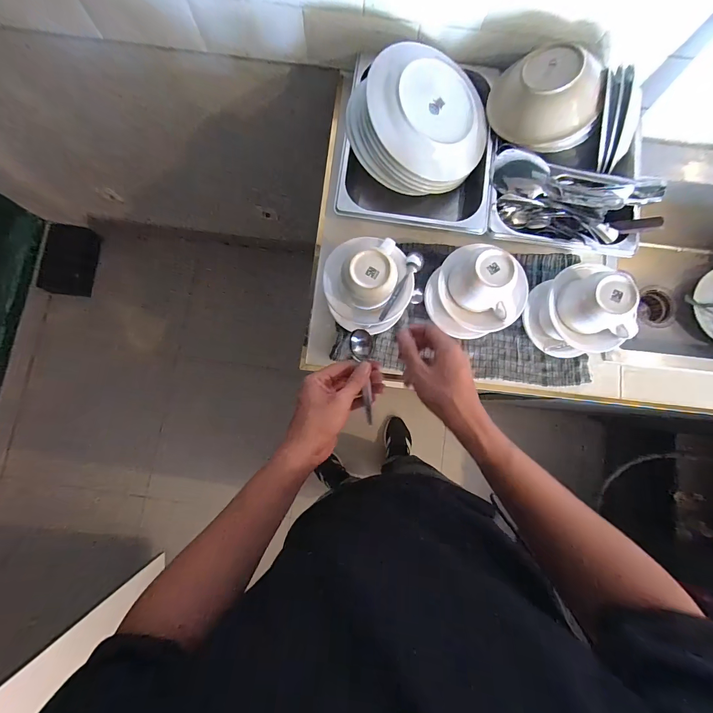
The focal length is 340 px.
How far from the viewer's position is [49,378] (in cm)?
152.9

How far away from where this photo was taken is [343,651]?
0.412 metres

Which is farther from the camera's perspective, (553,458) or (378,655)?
(553,458)

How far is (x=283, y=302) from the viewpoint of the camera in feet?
5.431

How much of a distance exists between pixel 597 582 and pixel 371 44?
2.801ft

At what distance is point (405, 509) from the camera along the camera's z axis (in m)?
0.478

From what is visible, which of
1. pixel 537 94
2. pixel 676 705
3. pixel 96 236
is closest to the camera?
pixel 676 705

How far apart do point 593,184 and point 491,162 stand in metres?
0.174

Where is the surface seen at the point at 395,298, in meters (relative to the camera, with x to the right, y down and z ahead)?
(0.059, -0.089, 0.523)

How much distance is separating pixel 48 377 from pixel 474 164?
189.3 cm

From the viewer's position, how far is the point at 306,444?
1.291 ft

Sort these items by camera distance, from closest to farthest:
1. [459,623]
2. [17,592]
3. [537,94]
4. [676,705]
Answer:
[676,705]
[459,623]
[537,94]
[17,592]

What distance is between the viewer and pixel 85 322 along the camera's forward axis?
5.105ft

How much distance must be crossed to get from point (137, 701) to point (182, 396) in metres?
1.540

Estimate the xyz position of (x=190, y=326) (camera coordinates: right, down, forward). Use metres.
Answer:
(-0.821, -0.148, 1.678)

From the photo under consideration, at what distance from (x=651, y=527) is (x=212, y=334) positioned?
1.975 m

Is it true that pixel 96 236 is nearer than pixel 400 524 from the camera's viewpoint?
No

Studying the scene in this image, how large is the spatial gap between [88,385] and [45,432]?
26.2 cm

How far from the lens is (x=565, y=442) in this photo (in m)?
1.526

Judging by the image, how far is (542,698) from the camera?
323 millimetres

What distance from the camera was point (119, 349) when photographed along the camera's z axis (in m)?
1.635

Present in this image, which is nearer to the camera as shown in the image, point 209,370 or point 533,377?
point 533,377

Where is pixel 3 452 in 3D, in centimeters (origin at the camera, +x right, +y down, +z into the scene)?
(-151.2, 41.0, 145.6)
